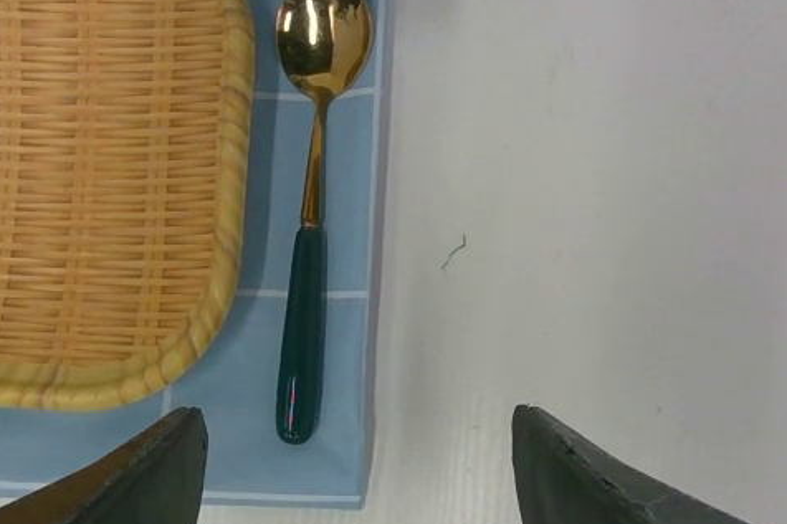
How far ahead of your fingertips is the green handle near (301, 349), counting only the way the gripper faces in metres? Tell me briefly.
Estimated 0.092 meters.
Which direction and how far sideways to align the fingertips with the green handle near (301, 349) in metres? Tell me briefly.
Best guess: 0.023 meters to the left.
Lateral shift needed to align the end effector with the spoon near (324, 14) in metres? Tell me briefly.
Something like 0.013 meters to the left.
How far must you still advance to be level with the spoon near (324, 14) in metres? Tell me briefly.
Looks like 0.187 meters.
